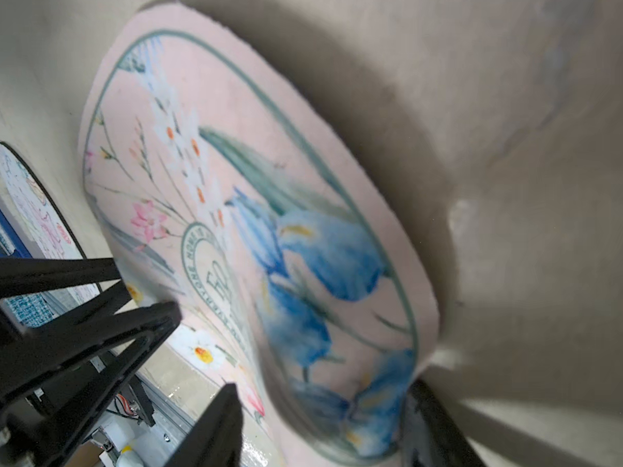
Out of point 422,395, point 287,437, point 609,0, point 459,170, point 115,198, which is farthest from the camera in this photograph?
point 115,198

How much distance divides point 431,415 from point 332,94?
0.07 metres

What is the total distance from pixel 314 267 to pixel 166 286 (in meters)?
0.11

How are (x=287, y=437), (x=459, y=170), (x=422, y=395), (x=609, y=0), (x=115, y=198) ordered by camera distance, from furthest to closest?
(x=115, y=198), (x=287, y=437), (x=422, y=395), (x=459, y=170), (x=609, y=0)

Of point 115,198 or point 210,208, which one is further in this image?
point 115,198

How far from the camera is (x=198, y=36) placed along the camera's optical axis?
0.07m

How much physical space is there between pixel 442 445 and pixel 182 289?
12.3 cm

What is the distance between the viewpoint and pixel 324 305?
0.08 m

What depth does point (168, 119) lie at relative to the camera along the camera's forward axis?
92mm

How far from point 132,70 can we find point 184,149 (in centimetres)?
2.5

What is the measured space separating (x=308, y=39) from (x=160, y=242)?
106mm

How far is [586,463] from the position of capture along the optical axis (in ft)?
0.24

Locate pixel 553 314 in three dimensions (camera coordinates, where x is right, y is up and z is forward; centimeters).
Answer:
(4.5, -1.4, 6.4)

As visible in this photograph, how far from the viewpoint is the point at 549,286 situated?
0.203 ft

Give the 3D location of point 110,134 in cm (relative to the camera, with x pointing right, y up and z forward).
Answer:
(-6.9, 3.2, 12.0)

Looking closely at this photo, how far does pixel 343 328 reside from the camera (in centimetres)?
8.3

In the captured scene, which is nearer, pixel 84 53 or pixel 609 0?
pixel 609 0

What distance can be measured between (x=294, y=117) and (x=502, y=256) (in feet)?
0.15

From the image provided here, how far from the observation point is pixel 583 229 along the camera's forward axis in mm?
54

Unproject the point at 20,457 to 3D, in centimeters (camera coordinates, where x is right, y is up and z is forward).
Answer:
(-11.6, -8.3, 14.9)

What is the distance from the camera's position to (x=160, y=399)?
35.0cm

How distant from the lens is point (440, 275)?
7.6cm

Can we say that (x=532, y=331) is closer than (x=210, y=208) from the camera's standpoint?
Yes
